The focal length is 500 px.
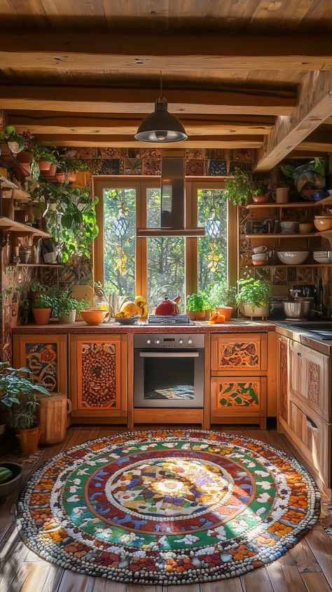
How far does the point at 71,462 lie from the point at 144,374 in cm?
101

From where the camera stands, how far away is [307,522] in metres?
2.61

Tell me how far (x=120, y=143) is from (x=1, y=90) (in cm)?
133

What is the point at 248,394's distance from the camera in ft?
13.9

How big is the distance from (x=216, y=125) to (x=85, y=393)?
2431 millimetres

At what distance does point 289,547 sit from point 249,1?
8.36ft

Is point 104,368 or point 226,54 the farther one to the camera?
point 104,368

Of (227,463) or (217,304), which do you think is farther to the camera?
(217,304)

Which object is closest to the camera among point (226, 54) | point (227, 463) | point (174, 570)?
point (174, 570)

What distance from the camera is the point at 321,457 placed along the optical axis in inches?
118

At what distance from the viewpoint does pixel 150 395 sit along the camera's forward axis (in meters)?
4.22

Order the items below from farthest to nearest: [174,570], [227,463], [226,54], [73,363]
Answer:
[73,363]
[227,463]
[226,54]
[174,570]

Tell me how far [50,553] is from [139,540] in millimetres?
422

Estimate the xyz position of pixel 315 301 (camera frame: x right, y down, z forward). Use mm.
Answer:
(1375, 52, 4582)

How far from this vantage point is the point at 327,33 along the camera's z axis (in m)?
2.57

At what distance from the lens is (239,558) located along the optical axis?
7.46ft

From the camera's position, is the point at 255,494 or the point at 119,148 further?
the point at 119,148

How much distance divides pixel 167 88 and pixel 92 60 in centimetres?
84

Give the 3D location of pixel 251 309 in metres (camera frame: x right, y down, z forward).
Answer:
(0.79, 0.12, 4.57)

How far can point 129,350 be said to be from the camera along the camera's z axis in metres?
4.19

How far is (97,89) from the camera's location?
10.9 ft

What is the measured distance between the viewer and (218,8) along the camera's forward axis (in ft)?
7.75

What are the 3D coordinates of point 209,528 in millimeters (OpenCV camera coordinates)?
(220, 1185, 2539)
